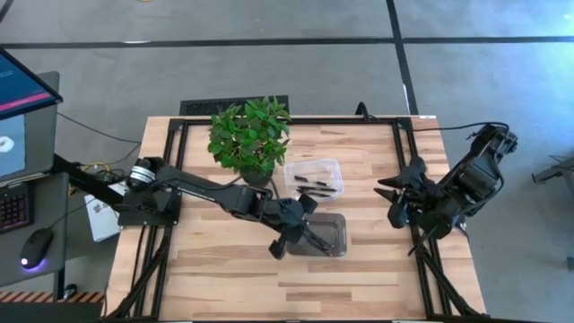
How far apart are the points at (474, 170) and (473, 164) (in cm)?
1.5
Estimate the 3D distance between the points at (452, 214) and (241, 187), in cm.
44.7
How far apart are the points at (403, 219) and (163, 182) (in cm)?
55.4
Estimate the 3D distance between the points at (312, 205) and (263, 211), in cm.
14.8
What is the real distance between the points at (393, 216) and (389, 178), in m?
0.123
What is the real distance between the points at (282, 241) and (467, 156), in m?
0.564
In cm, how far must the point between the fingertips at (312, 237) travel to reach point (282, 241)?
9.7
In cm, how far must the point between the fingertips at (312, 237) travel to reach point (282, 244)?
9.9
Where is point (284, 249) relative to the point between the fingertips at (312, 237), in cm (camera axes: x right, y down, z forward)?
-7.9, 1.4, -7.2
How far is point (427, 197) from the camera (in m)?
0.641
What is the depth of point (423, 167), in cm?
72.8
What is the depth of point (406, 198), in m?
0.686
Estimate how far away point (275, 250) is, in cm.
75.0
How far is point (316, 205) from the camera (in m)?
0.753
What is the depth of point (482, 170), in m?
0.576
